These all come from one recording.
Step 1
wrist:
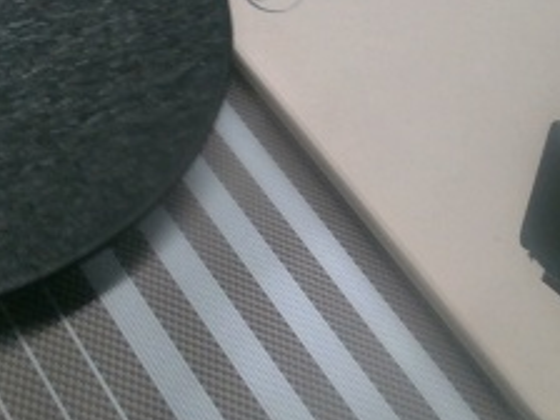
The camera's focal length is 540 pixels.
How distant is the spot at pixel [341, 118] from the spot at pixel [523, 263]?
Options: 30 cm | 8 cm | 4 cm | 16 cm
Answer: 8 cm
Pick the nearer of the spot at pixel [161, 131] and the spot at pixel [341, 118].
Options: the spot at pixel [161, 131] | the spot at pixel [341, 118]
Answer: the spot at pixel [161, 131]
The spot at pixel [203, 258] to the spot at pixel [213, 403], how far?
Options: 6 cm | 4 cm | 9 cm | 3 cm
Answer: 4 cm
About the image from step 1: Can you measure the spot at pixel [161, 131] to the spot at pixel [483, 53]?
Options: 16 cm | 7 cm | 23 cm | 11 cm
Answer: 16 cm
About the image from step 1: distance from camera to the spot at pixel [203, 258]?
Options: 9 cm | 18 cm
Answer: 18 cm
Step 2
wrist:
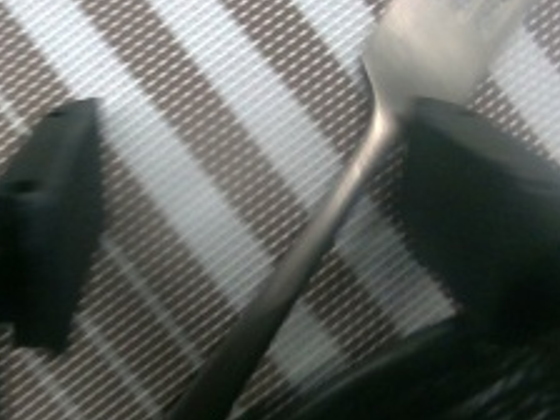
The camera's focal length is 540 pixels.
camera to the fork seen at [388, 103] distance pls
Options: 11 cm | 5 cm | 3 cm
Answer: 11 cm
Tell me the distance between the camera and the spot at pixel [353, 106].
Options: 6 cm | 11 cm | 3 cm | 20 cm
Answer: 11 cm
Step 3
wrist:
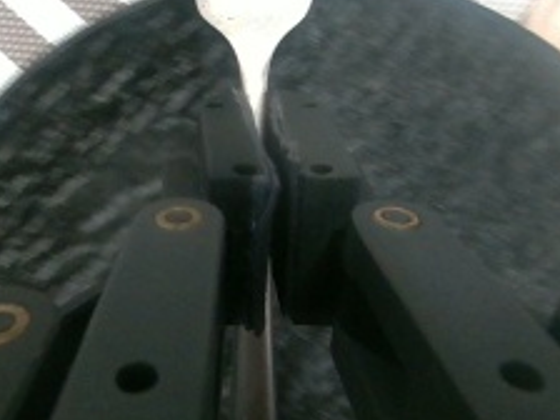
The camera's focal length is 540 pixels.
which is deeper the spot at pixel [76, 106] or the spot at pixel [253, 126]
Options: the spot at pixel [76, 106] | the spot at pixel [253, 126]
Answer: the spot at pixel [76, 106]
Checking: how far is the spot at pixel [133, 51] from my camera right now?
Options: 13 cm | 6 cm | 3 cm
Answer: 13 cm
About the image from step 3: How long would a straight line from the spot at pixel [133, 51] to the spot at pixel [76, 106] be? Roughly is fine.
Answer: 2 cm
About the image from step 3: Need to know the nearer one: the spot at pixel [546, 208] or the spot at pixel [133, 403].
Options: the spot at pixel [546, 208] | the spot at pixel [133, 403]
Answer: the spot at pixel [133, 403]
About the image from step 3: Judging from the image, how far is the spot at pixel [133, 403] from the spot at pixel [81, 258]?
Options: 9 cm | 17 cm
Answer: 9 cm
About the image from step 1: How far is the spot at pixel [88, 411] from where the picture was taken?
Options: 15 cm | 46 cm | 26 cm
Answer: 15 cm
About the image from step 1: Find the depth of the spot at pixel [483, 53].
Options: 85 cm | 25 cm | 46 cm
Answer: 25 cm
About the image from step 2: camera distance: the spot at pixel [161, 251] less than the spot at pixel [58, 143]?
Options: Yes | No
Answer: No
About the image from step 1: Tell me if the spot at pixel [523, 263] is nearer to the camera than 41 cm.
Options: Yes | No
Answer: Yes
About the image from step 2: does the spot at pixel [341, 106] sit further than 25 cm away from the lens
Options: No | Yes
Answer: No
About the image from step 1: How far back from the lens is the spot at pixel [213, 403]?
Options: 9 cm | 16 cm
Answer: 16 cm
